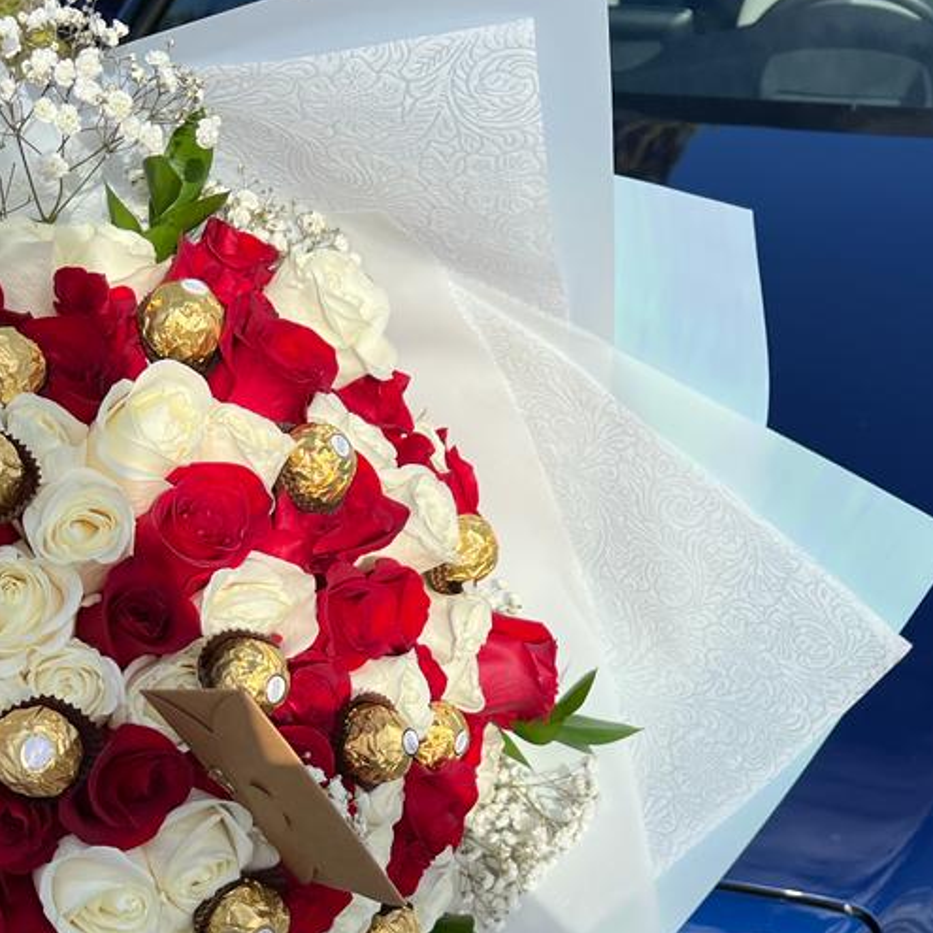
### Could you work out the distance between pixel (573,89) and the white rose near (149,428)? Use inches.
roughly 10.0 in

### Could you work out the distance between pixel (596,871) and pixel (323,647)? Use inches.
roughly 6.6 in

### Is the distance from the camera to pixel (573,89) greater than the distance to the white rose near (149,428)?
yes

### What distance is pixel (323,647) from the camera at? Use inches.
roughly 35.5 in

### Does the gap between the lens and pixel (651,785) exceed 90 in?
no

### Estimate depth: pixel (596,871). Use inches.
roughly 39.4 in

